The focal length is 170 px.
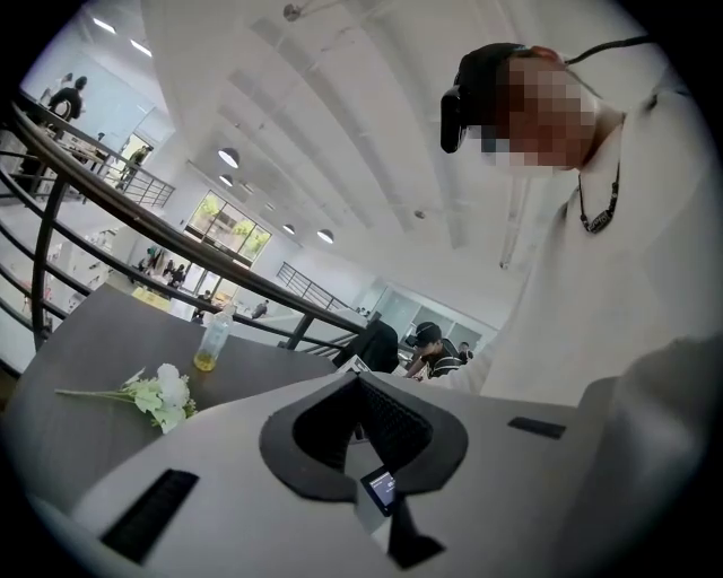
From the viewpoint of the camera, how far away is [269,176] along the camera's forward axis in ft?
13.781

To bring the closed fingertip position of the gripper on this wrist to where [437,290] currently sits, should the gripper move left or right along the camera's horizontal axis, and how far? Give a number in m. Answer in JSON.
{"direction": "right", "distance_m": 1.700}

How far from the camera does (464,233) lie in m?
3.033

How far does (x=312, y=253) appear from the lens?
6.213m

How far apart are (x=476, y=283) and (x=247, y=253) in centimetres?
722.6

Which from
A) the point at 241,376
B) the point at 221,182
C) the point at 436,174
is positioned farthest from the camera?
the point at 221,182

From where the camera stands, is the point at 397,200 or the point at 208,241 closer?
the point at 397,200

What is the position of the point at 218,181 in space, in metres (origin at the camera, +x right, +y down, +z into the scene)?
(-4.336, -3.335, 3.914)

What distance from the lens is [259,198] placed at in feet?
15.848

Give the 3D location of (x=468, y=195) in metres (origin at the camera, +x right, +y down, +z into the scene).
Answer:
(1.764, -1.479, 2.266)

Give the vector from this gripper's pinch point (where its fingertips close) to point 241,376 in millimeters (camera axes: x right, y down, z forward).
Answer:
(-382, 231, 340)

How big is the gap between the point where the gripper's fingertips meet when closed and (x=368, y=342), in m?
1.064

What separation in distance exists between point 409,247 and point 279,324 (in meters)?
3.448

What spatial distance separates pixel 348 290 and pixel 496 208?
3.951m

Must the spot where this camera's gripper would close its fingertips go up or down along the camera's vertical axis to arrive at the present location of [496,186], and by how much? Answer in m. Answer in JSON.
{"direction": "up", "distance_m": 1.473}

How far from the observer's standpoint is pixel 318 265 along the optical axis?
5849 mm

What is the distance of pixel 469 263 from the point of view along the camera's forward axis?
126.97 inches

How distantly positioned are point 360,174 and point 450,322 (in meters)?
4.309

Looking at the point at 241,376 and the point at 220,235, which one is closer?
the point at 241,376

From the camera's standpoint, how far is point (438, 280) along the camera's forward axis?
351.5 centimetres

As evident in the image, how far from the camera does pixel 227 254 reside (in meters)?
5.298

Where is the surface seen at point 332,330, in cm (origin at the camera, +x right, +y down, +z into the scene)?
(-49.2, 82.4, 324.7)

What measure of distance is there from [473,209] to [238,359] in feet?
11.244

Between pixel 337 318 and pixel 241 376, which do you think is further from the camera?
pixel 337 318

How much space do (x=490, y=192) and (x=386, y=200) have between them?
2057 mm

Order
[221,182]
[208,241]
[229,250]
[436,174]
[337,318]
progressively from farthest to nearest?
[229,250], [208,241], [221,182], [436,174], [337,318]

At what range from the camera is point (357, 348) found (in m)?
1.083
